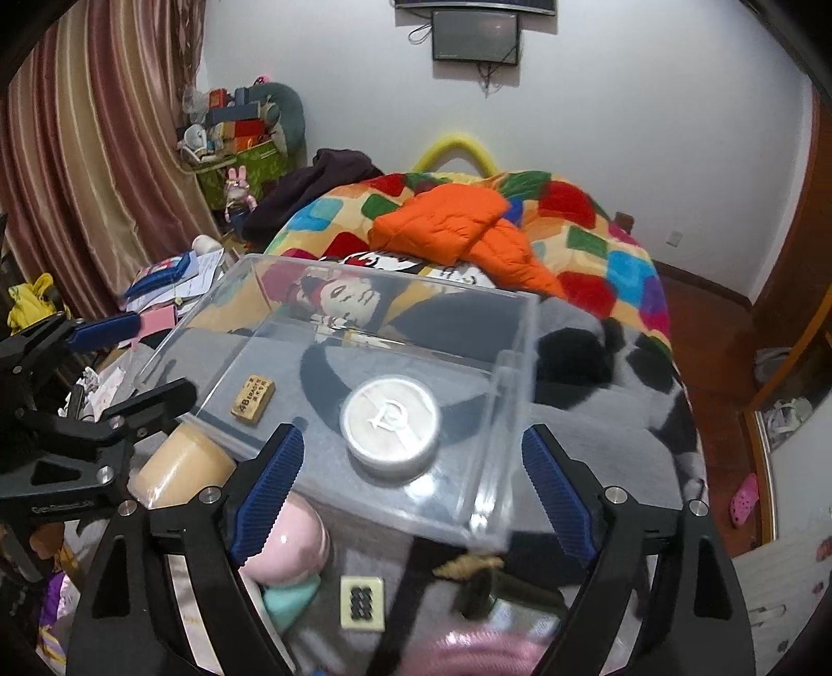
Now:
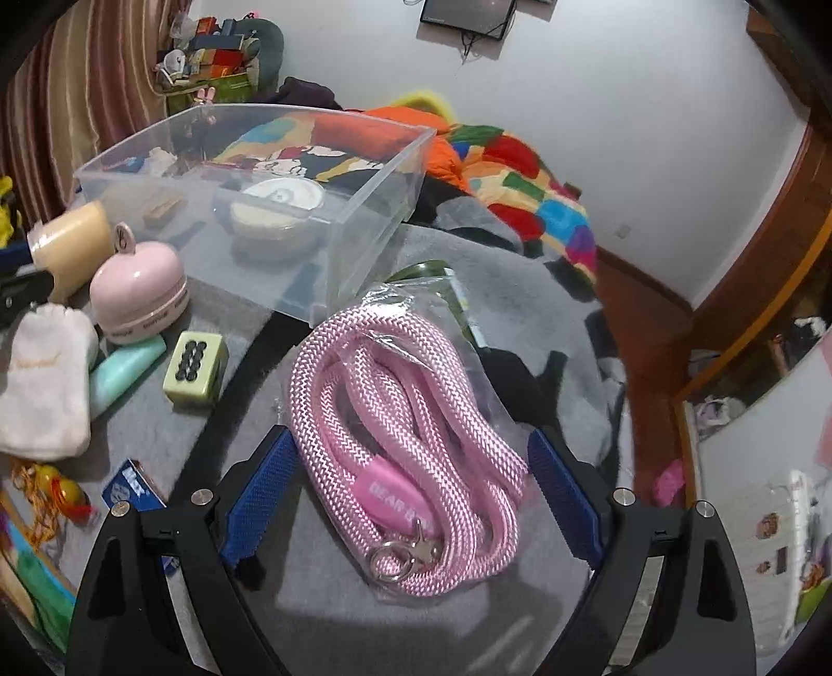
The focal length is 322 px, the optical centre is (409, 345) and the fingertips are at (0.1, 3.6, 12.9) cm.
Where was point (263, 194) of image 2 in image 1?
[374, 416]
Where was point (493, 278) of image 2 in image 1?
[602, 451]
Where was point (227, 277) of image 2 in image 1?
[358, 502]
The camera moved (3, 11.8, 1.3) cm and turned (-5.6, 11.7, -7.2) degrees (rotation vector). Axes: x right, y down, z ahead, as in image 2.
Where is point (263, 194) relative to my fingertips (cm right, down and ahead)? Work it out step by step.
Match in image 1: (374, 416)
Lens distortion: too large to triangulate
Depth by eye ≈ 18.3 cm
Right of the camera ≈ -9.8 cm
Down from the camera ≈ -10.1 cm
Offset = (right, down, depth) − fingertips = (-9.8, -10.1, 18.3) − (0.1, 3.6, 12.9) = (-9.9, -13.7, 5.4) cm
Would closing now pinch that exact spot? no
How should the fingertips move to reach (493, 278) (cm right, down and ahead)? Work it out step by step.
Match in image 1: (602, 451)
Lens distortion: too large to triangulate
Depth by eye ≈ 21.3 cm
Right of the camera ≈ 5.8 cm
Down from the camera ≈ -4.6 cm
Offset = (right, down, depth) − fingertips = (5.8, -4.6, 21.3) − (0.1, 3.6, 12.9) = (5.7, -8.2, 8.4) cm
Would closing now pinch that exact spot? no
